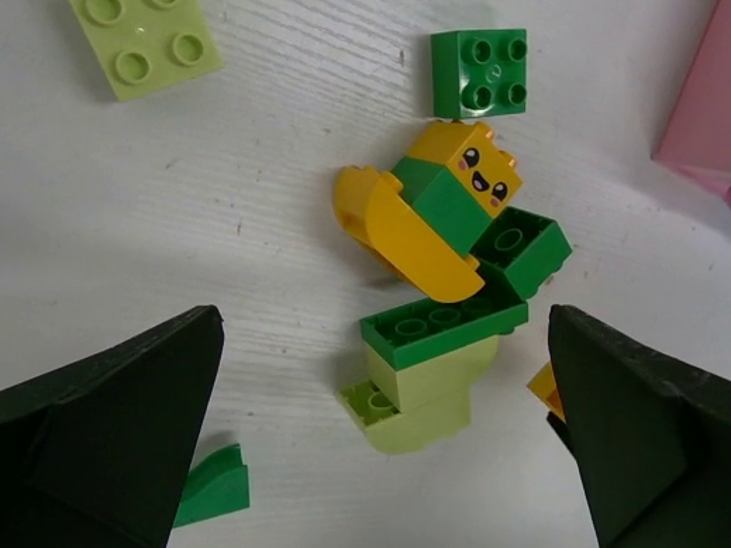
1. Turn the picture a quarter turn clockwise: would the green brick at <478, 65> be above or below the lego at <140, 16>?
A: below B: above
A: below
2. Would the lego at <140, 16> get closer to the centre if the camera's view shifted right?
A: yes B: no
B: no
